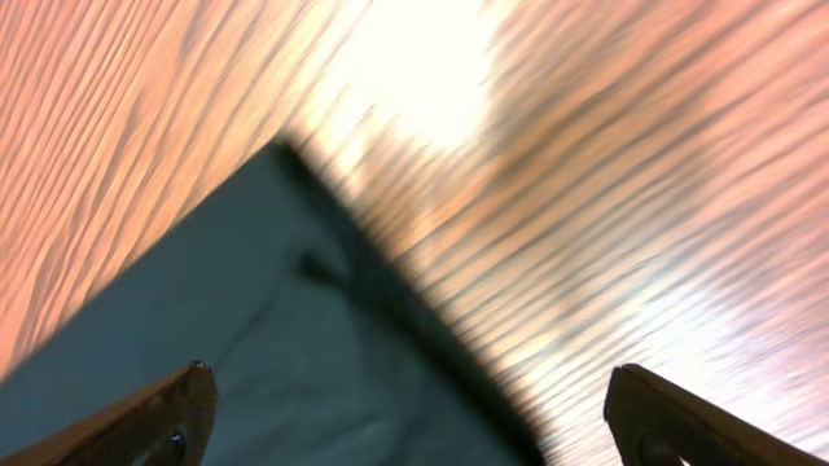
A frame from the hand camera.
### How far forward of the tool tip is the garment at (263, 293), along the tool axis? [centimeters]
The garment at (263, 293) is 8.9 centimeters ahead.

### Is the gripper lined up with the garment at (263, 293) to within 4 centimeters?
no

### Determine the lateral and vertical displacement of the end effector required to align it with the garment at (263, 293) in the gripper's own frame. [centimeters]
You'd move 6.7 centimeters left and 3.4 centimeters down.

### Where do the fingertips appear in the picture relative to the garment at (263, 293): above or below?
In the picture, the fingertips are below the garment at (263, 293).

